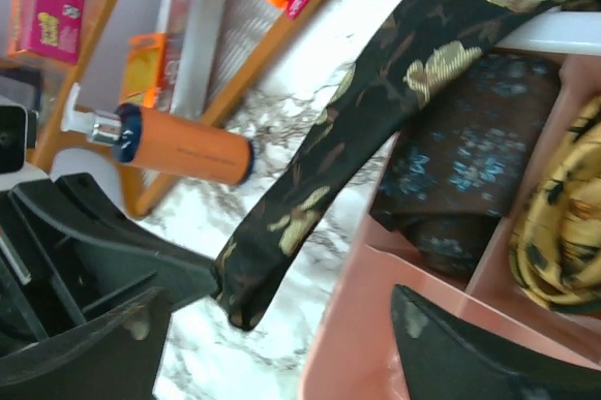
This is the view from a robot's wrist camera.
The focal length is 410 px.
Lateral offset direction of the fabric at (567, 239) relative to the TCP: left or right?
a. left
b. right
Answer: b
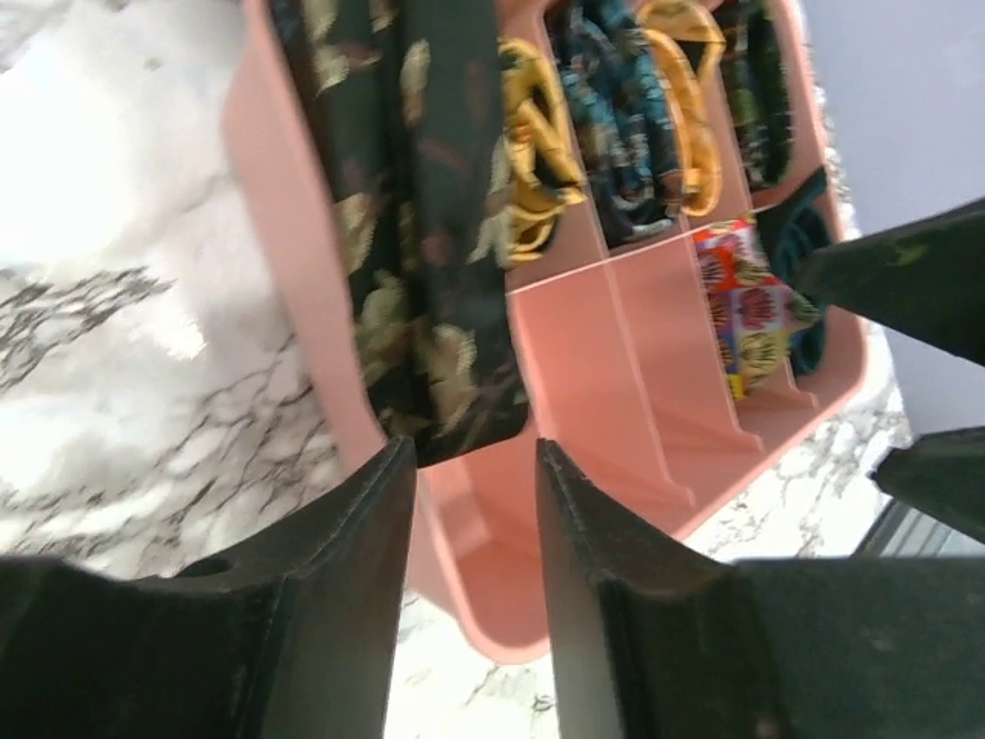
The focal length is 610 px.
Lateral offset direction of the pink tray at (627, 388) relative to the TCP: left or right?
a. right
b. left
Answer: a
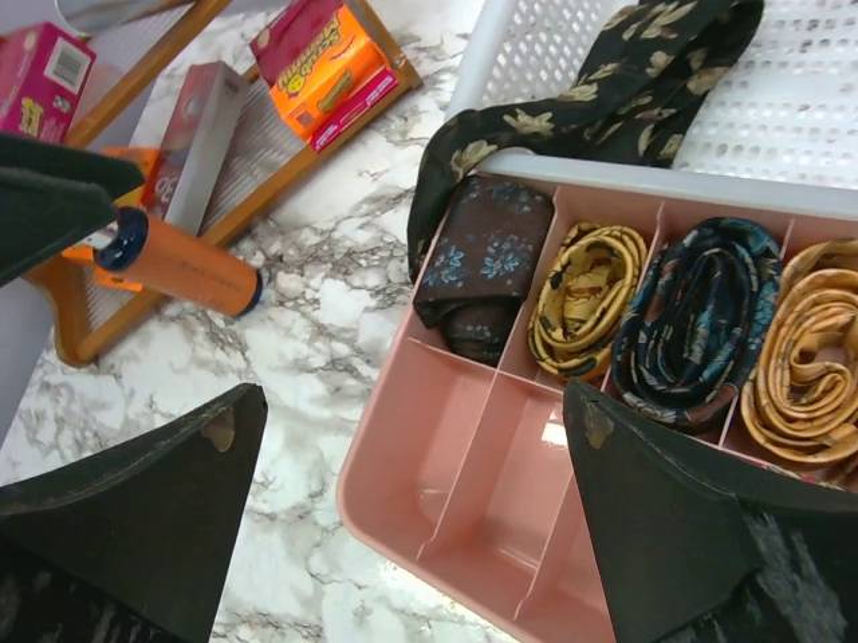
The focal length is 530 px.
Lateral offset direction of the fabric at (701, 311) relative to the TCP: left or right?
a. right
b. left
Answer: a
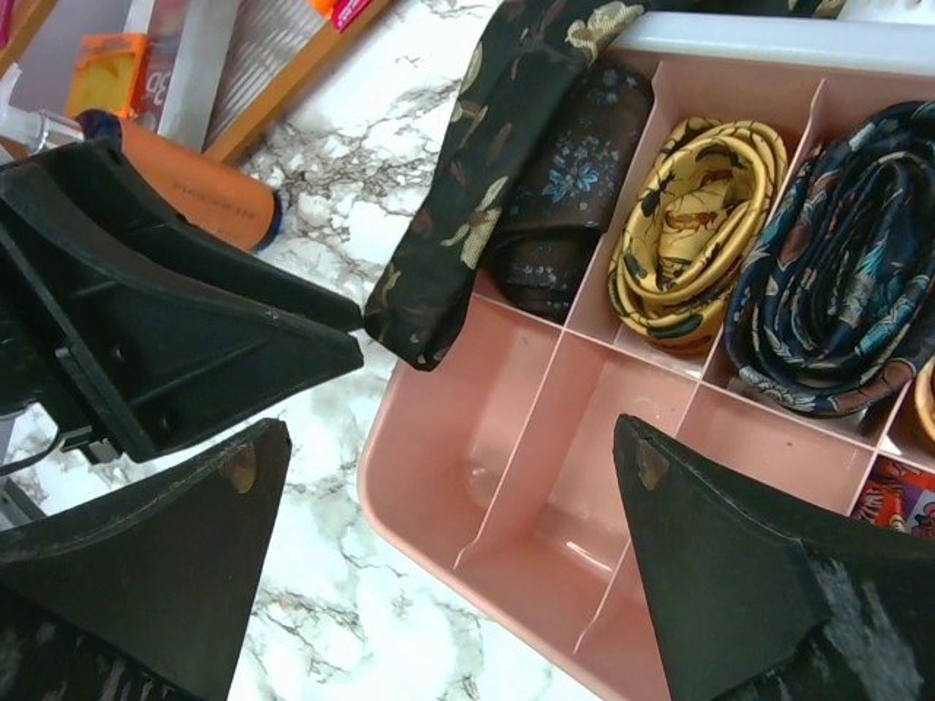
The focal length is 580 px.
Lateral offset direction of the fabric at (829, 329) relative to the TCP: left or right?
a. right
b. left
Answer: a
